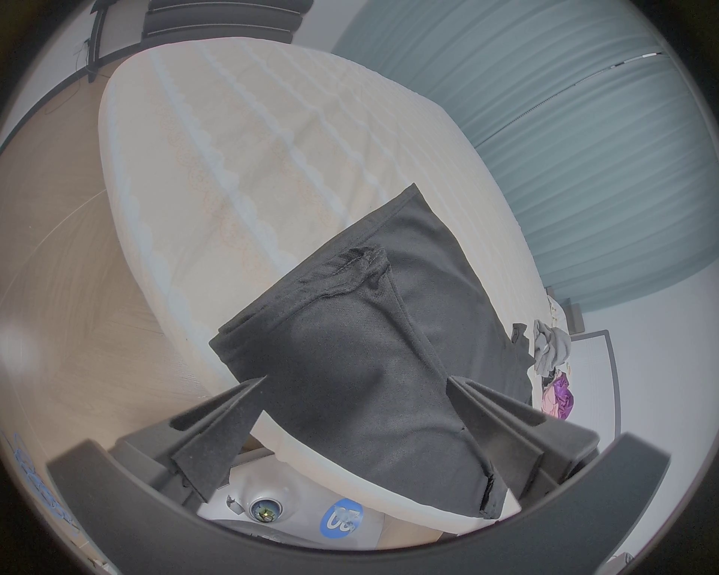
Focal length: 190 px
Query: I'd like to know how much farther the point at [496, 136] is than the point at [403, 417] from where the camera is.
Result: Close to 81.1 cm.
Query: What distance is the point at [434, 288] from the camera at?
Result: Depth: 21.9 cm.
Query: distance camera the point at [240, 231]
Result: Depth: 12.3 cm.
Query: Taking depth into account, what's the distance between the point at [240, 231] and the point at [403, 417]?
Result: Estimated: 20.0 cm.
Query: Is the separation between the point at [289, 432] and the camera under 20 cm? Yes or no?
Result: yes
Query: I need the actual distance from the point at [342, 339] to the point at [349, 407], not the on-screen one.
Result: That's roughly 4.9 cm.
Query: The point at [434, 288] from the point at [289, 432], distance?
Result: Just about 20.0 cm.
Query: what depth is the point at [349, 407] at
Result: It's roughly 12.5 cm from the lens.
